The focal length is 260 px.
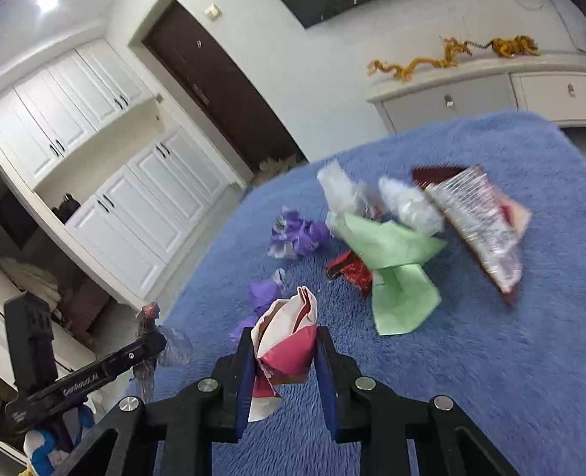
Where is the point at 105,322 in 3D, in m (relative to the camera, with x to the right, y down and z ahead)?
(-2.066, 0.867, 2.226)

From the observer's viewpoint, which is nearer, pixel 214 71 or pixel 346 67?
pixel 346 67

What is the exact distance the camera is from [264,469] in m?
0.13

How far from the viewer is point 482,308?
0.13 m

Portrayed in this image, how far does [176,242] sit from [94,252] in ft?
2.32

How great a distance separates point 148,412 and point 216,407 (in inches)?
0.89

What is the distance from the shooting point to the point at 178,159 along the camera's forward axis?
2.11 m

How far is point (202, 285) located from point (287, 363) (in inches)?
12.73

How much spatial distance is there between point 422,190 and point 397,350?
0.11m

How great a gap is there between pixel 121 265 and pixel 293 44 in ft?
5.93

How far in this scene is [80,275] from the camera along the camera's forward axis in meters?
2.23

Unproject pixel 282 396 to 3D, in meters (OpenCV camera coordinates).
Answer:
(-0.007, 0.117, 0.170)

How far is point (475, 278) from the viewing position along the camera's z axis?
0.494 ft

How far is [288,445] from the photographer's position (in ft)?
0.45

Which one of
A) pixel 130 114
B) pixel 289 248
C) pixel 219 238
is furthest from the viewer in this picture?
pixel 130 114

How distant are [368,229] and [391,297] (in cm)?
4.6

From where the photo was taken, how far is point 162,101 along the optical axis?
2003mm

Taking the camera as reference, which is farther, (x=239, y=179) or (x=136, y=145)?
(x=239, y=179)

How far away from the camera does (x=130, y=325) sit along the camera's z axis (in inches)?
69.83

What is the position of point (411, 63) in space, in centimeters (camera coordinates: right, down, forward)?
(51.3, -77.9, 86.9)

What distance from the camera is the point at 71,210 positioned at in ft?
4.54

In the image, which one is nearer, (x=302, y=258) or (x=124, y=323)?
(x=302, y=258)

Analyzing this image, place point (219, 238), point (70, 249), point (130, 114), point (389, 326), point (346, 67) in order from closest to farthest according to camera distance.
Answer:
point (389, 326) < point (219, 238) < point (346, 67) < point (70, 249) < point (130, 114)
